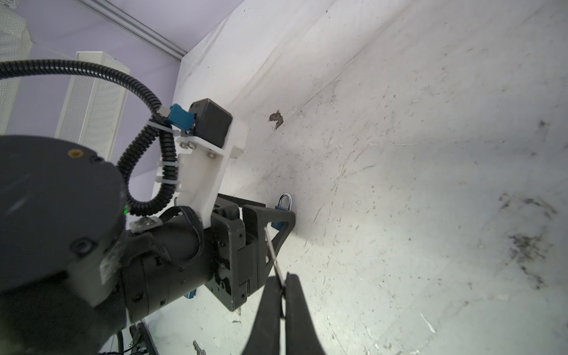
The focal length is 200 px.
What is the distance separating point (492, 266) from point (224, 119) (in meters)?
0.201

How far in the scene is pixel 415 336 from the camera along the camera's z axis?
0.463ft

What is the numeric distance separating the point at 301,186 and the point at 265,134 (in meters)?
0.104

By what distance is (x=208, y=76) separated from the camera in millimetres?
489

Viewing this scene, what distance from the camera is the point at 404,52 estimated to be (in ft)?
0.598

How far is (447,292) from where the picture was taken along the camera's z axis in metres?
0.134

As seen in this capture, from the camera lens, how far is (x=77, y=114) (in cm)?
51.6

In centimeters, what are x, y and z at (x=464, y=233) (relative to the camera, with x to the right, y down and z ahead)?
(12.4, 3.9, 13.4)

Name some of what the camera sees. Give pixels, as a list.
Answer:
- key (273, 256)

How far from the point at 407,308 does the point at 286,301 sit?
0.409ft

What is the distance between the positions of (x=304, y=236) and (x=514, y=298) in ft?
0.491

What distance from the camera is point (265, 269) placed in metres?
0.170

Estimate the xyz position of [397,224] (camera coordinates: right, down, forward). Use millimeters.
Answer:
(95, 40, 161)

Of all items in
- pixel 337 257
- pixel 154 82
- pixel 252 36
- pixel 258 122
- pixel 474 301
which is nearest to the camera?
pixel 474 301

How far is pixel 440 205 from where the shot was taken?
0.474 ft

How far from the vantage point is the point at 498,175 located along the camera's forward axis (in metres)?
0.128

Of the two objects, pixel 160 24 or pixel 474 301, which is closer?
pixel 474 301

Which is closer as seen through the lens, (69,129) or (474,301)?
(474,301)
